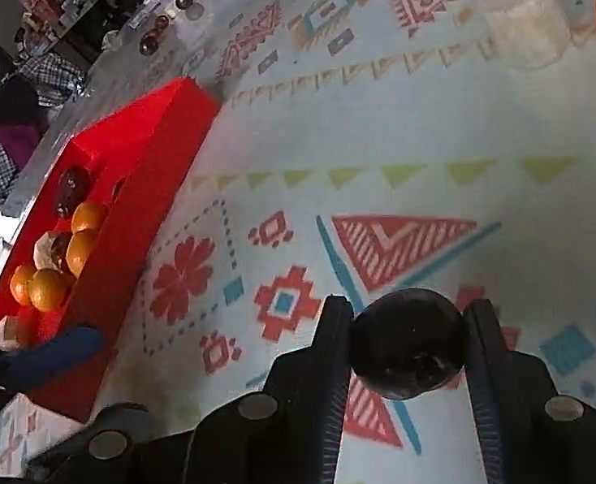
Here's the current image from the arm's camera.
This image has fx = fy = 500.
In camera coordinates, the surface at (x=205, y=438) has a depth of 77 millimetres.
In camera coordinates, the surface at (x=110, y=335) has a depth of 277 millimetres.
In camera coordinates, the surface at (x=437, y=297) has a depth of 113 millimetres.
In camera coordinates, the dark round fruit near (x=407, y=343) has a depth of 108 millimetres.
